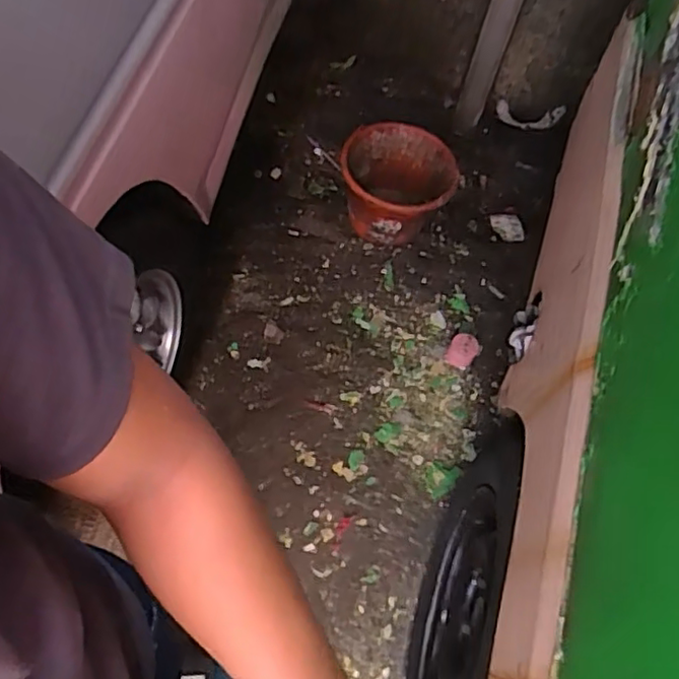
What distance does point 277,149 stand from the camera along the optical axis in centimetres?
166.5

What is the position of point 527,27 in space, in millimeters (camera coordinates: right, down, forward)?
(439, -729, 1499)

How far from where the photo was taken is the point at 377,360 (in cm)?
143.6

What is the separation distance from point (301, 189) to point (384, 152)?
0.223 m

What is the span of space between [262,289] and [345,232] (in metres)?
0.248

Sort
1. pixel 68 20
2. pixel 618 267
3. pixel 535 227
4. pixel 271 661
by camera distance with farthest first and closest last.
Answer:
pixel 535 227 → pixel 68 20 → pixel 618 267 → pixel 271 661

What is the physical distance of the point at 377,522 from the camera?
128.3 centimetres

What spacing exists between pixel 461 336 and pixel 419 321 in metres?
0.101

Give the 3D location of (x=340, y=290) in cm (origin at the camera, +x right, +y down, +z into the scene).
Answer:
(0.2, -11.5, 150.7)

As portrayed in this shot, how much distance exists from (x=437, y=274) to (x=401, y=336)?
0.194 metres

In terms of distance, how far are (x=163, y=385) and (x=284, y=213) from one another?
127.8cm

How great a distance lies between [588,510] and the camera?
0.559 metres

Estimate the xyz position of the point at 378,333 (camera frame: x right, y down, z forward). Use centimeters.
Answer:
(8.8, -1.5, 147.1)

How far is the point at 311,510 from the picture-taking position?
1.283 metres

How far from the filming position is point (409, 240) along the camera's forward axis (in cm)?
156.7

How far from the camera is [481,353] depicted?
1471mm

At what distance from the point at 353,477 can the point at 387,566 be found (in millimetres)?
182

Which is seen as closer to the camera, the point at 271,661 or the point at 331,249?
the point at 271,661

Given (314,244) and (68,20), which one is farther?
(314,244)

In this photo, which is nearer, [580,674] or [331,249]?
[580,674]

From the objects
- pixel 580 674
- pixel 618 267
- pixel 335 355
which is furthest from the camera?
pixel 335 355

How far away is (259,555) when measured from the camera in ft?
1.210

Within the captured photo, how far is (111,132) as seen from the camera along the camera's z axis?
46.52 inches
